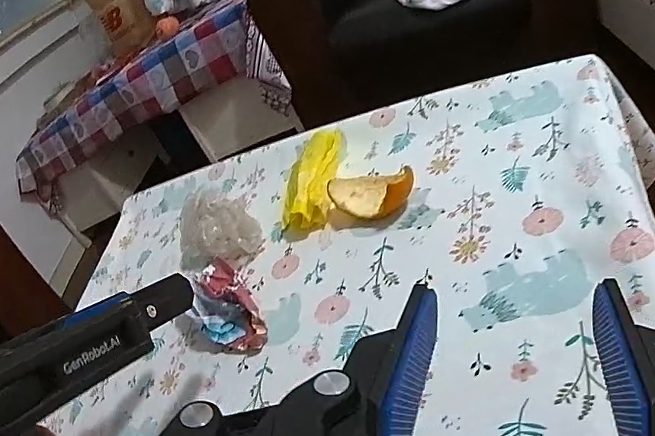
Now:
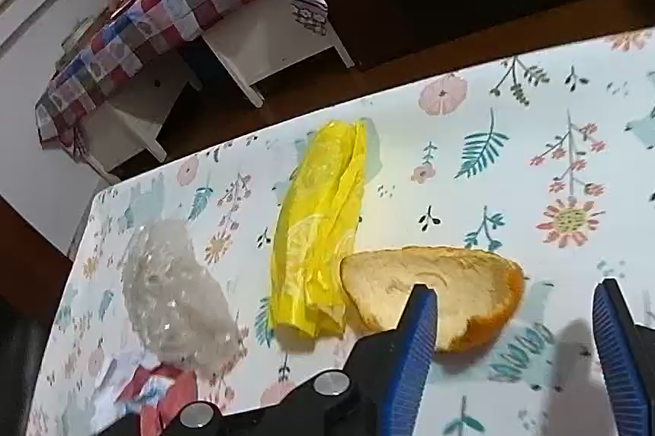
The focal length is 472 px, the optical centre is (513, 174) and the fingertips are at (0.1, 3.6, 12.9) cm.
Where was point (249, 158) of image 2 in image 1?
[264, 160]
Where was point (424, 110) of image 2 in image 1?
[372, 125]
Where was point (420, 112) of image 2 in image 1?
[370, 126]
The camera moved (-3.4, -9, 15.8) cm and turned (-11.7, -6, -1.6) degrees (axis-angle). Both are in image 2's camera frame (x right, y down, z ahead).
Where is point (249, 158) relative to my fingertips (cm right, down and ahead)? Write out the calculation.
In image 1: (264, 160)
Lens distortion: significant, but it mostly cancels in the depth
With the camera's turn undone = (264, 160) rotated by (11.7, 6, 1.6) degrees = (320, 58)
Disparity in y = 58 − 158 = -100 px
Pixels from centre = 58 − 174 = -116 px
Depth = (focal length × move down − pixels from centre × move ahead) ÷ disparity = (472 × (-9) − (-116) × 15.8) ÷ (-100) = (-4248 − (-1832.8)) ÷ (-100) = -2415.2 ÷ (-100) = 24.2 cm
Right of the camera ≈ -15.3 cm
Down from the camera ≈ -0.9 cm
From the fingertips = (right, down, depth) − fingertips = (-15.3, -0.9, 24.2) − (0.1, 3.6, 12.9) = (-15.4, -4.5, 11.3) cm
Would the fingertips close on that exact spot? no
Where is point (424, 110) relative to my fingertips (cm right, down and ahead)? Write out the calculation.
In image 1: (372, 125)
Lens distortion: small
With the camera's turn undone = (372, 125) rotated by (11.7, 6, 1.6) degrees = (422, 23)
Disparity in y = 23 − 110 = -87 px
Pixels from centre = 23 − 174 = -151 px
Depth = (focal length × move down − pixels from centre × move ahead) ÷ disparity = (472 × (-9) − (-151) × 15.8) ÷ (-87) = (-4248 − (-2385.8)) ÷ (-87) = -1862.2 ÷ (-87) = 21.4 cm
Right of the camera = (x − centre x) × depth ÷ focal length = (424 − 513) × 21.4 ÷ 472 = -4.0 cm
Down from the camera = (y − centre y) × depth ÷ focal length = (110 − 174) × 21.4 ÷ 472 = -2.9 cm
From the fingertips = (right, down, depth) − fingertips = (-4.0, -2.9, 21.4) − (0.1, 3.6, 12.9) = (-4.1, -6.5, 8.5) cm
Would the fingertips close on that exact spot? no
